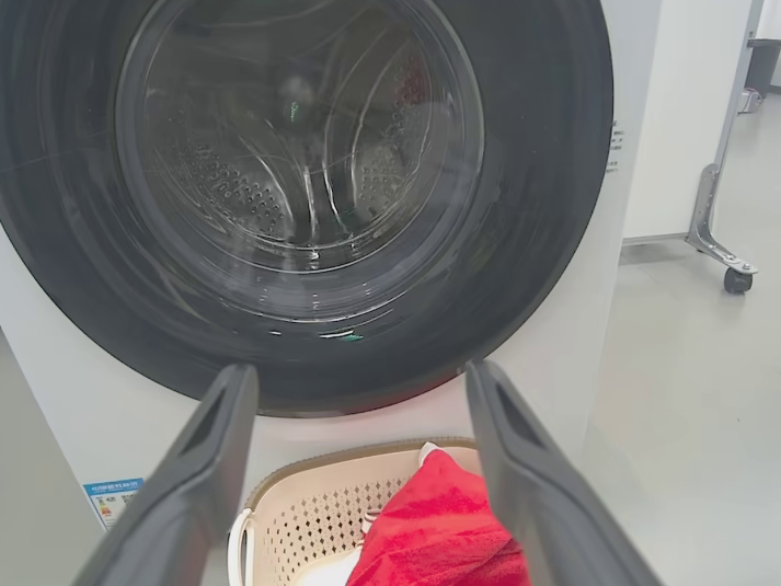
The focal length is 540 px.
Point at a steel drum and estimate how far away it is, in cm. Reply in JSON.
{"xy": [297, 161], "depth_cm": 46.3}
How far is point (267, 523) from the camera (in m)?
0.517
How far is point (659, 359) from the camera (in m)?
0.874
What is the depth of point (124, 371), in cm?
49.7
